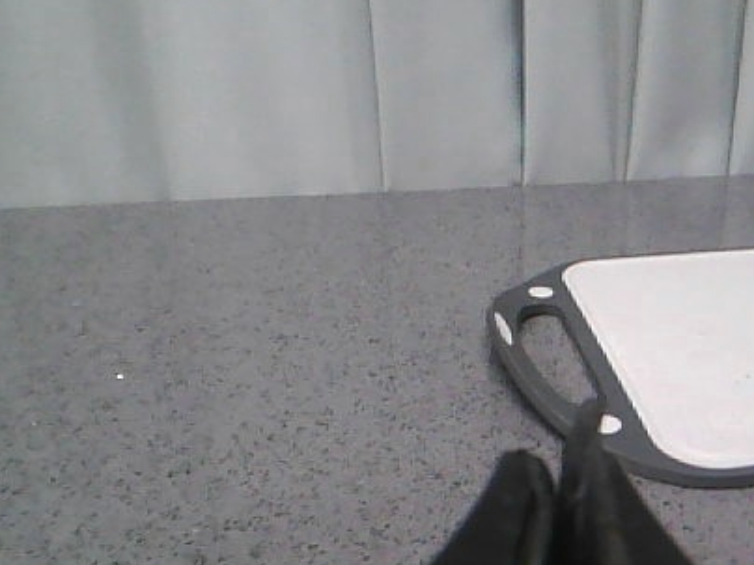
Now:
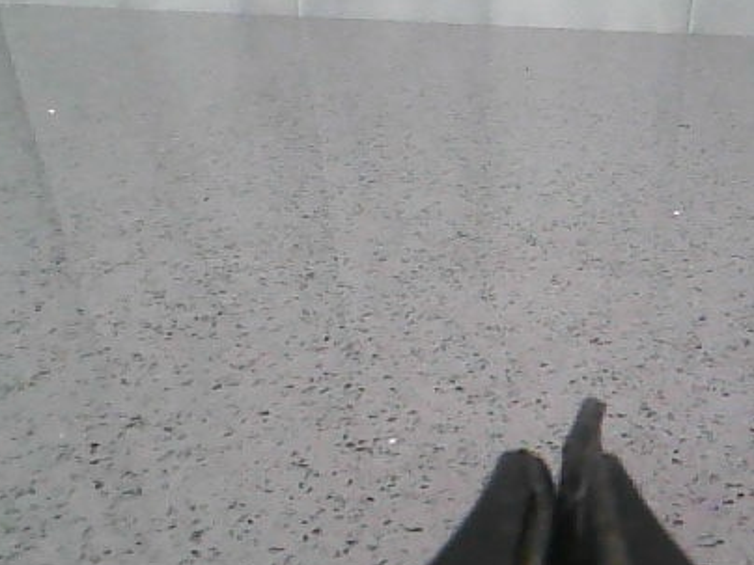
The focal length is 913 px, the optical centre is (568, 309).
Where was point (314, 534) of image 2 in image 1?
out of view
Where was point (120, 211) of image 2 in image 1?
out of view
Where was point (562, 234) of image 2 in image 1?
[235, 541]
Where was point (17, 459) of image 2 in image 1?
out of view
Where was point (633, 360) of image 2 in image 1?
out of view
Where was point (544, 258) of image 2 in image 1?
out of view
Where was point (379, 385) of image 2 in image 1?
out of view
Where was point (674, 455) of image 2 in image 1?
out of view
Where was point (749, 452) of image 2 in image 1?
out of view
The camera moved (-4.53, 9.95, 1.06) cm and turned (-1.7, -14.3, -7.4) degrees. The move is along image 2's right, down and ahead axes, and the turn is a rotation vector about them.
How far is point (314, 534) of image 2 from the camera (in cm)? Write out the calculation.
Same point in image 1: out of view, so can't triangulate
Estimated depth ≈ 21.5 cm
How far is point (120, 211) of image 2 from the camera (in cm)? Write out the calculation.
Same point in image 1: out of view, so can't triangulate
Estimated depth ≈ 38.2 cm
